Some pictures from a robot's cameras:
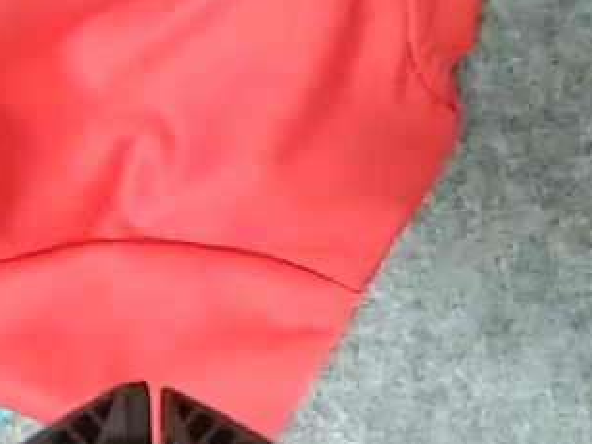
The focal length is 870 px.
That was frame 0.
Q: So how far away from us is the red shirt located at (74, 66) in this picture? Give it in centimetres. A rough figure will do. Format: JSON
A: {"estimate_cm": 17}
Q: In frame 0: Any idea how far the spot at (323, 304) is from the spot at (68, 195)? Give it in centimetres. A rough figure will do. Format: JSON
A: {"estimate_cm": 6}
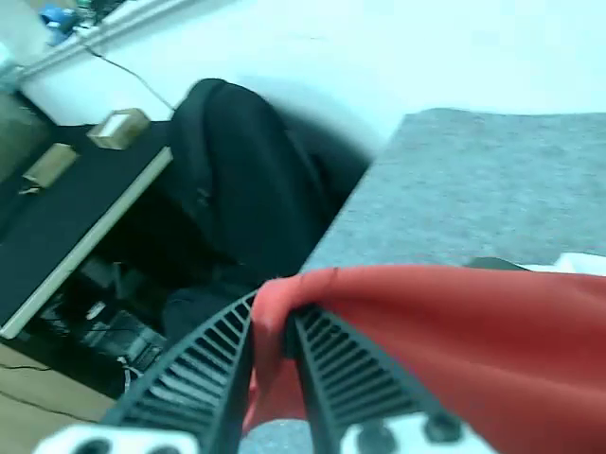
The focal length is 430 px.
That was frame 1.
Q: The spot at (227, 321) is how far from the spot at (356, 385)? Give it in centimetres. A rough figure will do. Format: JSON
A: {"estimate_cm": 4}
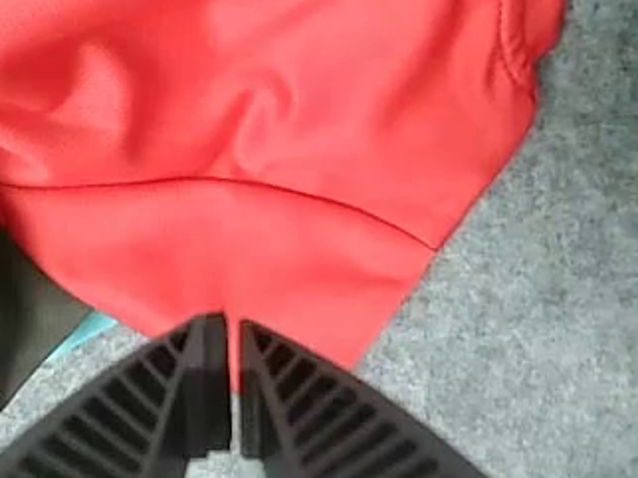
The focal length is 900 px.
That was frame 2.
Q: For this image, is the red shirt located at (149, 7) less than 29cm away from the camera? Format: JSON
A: {"estimate": true}
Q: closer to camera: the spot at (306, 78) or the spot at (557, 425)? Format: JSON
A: {"estimate": "spot at (306, 78)"}
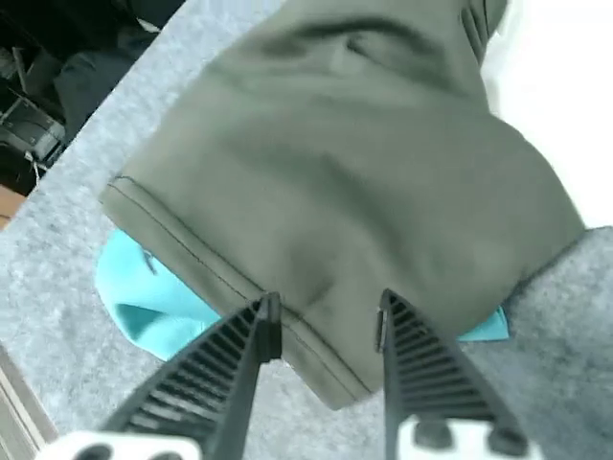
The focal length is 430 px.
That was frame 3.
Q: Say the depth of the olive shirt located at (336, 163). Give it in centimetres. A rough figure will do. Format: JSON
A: {"estimate_cm": 21}
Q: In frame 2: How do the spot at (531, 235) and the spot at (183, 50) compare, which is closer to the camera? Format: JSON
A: {"estimate": "spot at (183, 50)"}
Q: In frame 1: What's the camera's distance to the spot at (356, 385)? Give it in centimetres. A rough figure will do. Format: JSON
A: {"estimate_cm": 9}
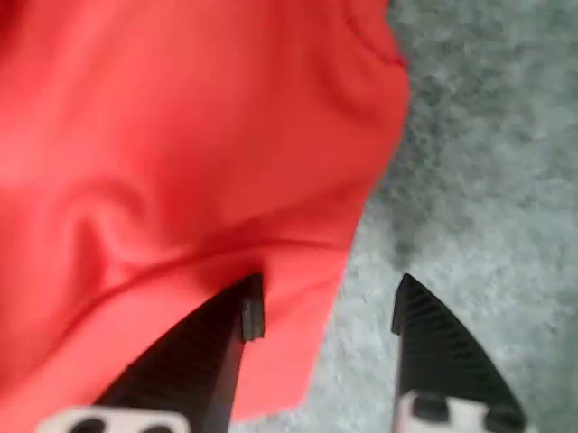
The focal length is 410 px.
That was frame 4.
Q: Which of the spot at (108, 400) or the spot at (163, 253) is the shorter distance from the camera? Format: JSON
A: {"estimate": "spot at (108, 400)"}
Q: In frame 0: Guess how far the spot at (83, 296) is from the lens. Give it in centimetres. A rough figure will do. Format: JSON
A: {"estimate_cm": 17}
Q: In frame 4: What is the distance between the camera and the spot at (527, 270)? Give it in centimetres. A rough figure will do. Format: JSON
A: {"estimate_cm": 15}
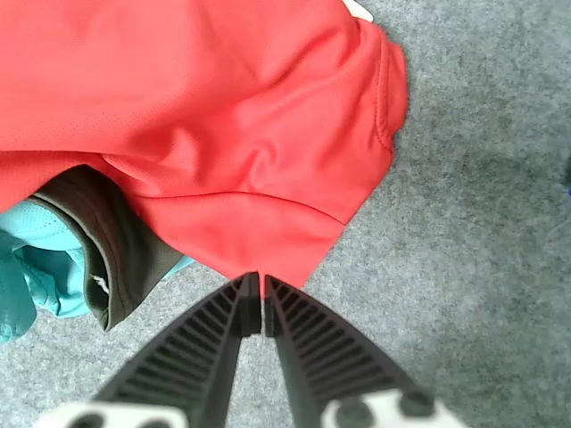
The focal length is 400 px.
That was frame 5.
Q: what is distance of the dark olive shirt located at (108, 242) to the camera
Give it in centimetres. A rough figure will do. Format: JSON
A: {"estimate_cm": 17}
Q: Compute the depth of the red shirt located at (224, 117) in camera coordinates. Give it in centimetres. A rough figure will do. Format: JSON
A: {"estimate_cm": 18}
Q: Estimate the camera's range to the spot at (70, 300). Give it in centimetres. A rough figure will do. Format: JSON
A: {"estimate_cm": 23}
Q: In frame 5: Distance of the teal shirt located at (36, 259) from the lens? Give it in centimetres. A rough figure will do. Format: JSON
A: {"estimate_cm": 23}
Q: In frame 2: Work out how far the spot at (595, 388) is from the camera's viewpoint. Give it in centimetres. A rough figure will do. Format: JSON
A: {"estimate_cm": 24}
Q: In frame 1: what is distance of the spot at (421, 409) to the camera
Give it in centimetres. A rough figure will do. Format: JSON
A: {"estimate_cm": 8}
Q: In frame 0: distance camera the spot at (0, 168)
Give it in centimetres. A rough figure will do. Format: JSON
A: {"estimate_cm": 16}
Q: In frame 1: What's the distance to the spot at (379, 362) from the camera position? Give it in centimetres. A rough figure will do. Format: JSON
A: {"estimate_cm": 9}
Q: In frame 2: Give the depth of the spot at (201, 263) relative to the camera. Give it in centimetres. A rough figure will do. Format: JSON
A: {"estimate_cm": 21}
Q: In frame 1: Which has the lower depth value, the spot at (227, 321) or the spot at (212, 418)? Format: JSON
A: {"estimate": "spot at (212, 418)"}
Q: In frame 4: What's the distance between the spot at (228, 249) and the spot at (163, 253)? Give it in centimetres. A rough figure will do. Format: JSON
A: {"estimate_cm": 2}
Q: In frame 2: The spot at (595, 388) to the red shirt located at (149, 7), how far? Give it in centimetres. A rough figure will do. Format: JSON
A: {"estimate_cm": 15}
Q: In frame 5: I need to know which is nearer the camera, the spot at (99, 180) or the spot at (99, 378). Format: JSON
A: {"estimate": "spot at (99, 180)"}
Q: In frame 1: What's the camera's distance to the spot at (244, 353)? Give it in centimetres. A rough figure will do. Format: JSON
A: {"estimate_cm": 11}
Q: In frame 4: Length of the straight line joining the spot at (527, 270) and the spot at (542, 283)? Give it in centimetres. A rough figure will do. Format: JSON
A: {"estimate_cm": 1}
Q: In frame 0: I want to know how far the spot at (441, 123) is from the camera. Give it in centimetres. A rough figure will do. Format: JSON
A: {"estimate_cm": 19}
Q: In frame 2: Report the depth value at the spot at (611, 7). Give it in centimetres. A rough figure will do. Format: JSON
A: {"estimate_cm": 24}
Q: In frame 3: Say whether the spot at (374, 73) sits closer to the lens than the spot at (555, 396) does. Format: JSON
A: {"estimate": false}
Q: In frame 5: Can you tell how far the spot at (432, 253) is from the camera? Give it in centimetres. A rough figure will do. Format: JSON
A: {"estimate_cm": 23}
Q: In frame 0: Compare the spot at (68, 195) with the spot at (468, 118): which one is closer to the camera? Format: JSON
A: {"estimate": "spot at (68, 195)"}
